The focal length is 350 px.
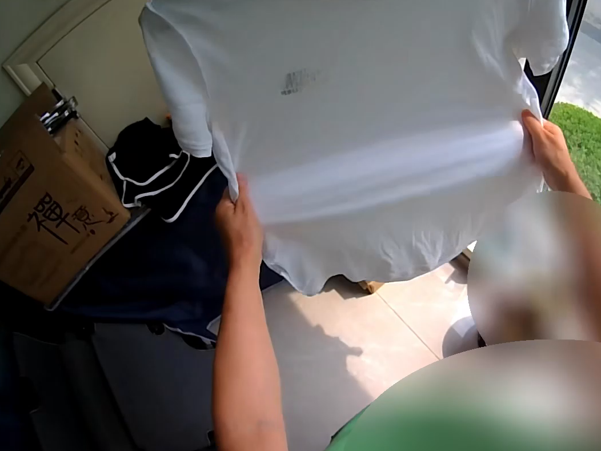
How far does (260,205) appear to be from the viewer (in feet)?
1.541

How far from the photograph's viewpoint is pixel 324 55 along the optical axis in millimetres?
323

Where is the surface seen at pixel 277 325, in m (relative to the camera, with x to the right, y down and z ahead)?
(-0.099, 0.388, 1.346)

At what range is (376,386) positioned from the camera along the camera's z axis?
119.1 centimetres

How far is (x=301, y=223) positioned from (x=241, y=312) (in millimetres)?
164

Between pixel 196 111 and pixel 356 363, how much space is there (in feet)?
3.818

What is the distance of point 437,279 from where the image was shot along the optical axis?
53.89 inches

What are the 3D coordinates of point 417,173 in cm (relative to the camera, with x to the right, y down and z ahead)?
(15.2, -7.0, 44.2)

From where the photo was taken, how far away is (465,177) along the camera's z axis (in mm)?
448

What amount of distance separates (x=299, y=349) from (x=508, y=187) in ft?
3.353

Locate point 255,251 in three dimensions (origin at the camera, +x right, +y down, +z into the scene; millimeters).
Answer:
(-56, 31, 436)

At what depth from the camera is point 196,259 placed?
1.149 meters

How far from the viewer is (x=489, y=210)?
0.513 meters

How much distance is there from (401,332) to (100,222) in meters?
1.119

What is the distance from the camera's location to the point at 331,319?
137.5 centimetres

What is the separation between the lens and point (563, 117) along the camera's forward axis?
129.40 inches
